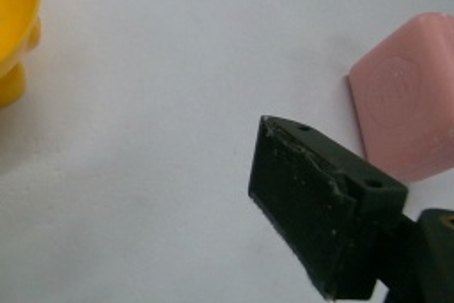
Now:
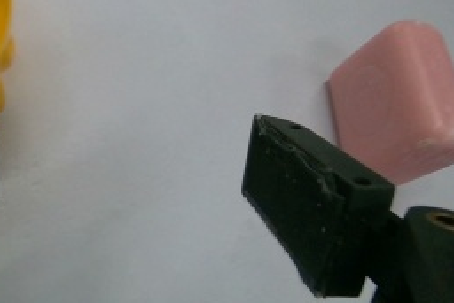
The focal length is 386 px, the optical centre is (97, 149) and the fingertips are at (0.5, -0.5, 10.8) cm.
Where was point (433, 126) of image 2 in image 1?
out of view
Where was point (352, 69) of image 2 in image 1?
[374, 62]
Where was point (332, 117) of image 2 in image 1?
[353, 111]
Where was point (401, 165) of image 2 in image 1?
[432, 156]
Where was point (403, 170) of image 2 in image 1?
[433, 162]
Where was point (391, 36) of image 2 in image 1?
[416, 27]
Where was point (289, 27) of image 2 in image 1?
[307, 22]
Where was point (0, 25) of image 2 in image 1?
[27, 5]
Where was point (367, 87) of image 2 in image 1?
[392, 79]
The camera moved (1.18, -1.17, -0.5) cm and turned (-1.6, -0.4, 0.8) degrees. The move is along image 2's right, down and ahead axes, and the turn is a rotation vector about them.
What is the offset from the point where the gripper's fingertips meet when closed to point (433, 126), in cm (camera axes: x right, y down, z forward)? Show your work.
Match in image 1: out of view, so can't triangulate
Depth ≈ 16.7 cm
Right of the camera ≈ 14.7 cm
Down from the camera ≈ -1.0 cm
Offset = (right, down, depth) − fingertips = (14.7, -1.0, 16.7) − (0.5, -0.5, 10.8) = (14.2, -0.5, 5.9) cm
Between the fingers? no
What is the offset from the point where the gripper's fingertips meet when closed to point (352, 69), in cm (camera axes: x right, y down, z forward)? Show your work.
Match in image 1: (374, 62)
Lens distortion: small
Without the rotation = (374, 62) rotated by (1.6, 0.4, -0.8) degrees = (379, 46)
Parallax in x = 379 − 352 = 27 px
Pixels from centre = 379 − 97 = 282 px
Depth = (focal length × move right − pixels from centre × move ahead) / parallax = (386 × 1.18 − 282 × (-0.5)) / 27 = (455.48 − (-141)) / 27 = 596.48 / 27 = 22.1 cm
Right of the camera = (x − centre x) × depth / focal length = (352 − 97) × 22.1 / 386 = 14.6 cm
Down from the camera = (y − centre y) × depth / focal length = (69 − 149) × 22.1 / 386 = -4.6 cm
Offset = (right, down, depth) − fingertips = (14.6, -4.6, 22.1) − (0.5, -0.5, 10.8) = (14.1, -4.1, 11.3) cm
Between the fingers? no
